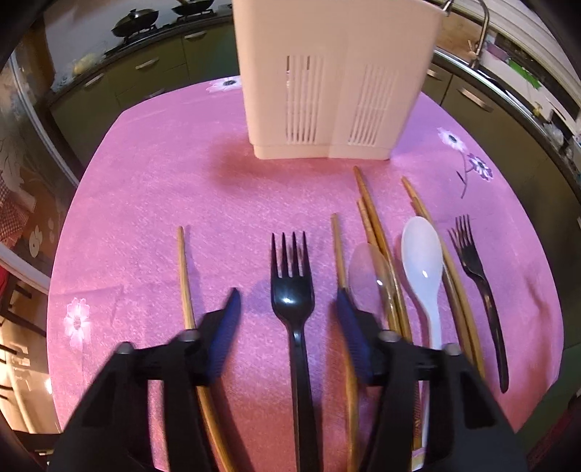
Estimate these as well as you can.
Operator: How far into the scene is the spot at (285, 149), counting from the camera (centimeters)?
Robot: 18.1 centimeters.
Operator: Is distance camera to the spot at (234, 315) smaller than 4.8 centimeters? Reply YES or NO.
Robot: NO.
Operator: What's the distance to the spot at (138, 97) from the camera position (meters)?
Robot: 0.903 meters.
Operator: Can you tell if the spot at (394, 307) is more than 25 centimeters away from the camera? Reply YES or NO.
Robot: NO.
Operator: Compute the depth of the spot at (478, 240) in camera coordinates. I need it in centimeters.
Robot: 15.4 centimeters.
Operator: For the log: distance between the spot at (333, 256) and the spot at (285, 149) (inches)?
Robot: 3.9 inches.
